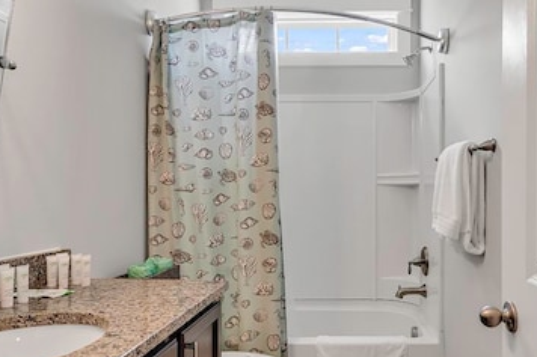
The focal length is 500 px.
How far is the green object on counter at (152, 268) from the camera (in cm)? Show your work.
Edges: (128, 277), (171, 258)
Actual size: about 19.1 cm
Size in pixels = sqrt((171 - 128)^2 + (277 - 258)^2) = 47 px
Distance from the camera = focal length * actual size / size in pixels = 500 * 19.1 / 47 = 203.2 cm
